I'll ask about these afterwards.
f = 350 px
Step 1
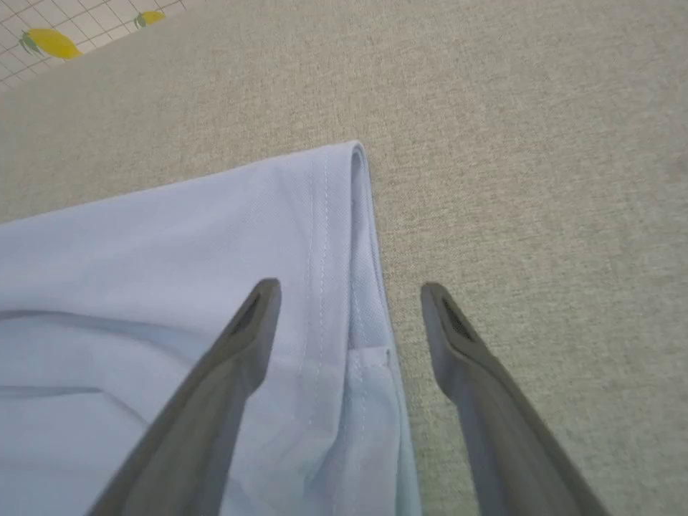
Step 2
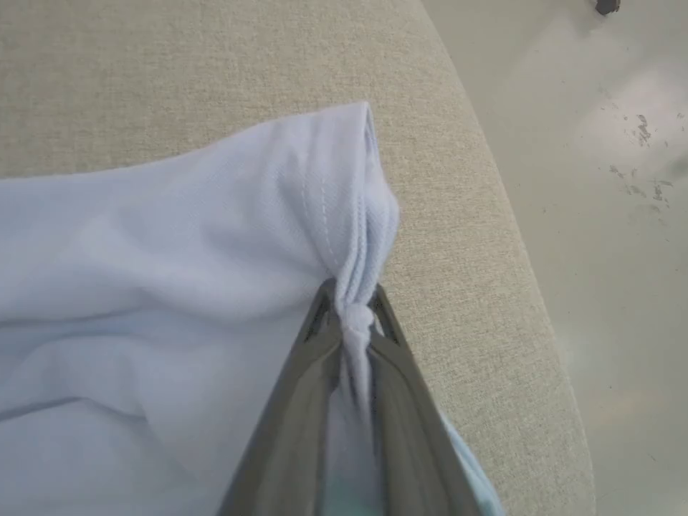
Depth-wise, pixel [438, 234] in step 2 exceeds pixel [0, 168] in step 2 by 6 cm.
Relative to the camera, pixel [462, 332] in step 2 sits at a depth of 19 cm.
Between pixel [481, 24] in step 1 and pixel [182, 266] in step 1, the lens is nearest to pixel [182, 266] in step 1.
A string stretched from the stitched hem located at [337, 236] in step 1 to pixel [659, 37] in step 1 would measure 19 cm.
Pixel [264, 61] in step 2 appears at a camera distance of 21 cm.
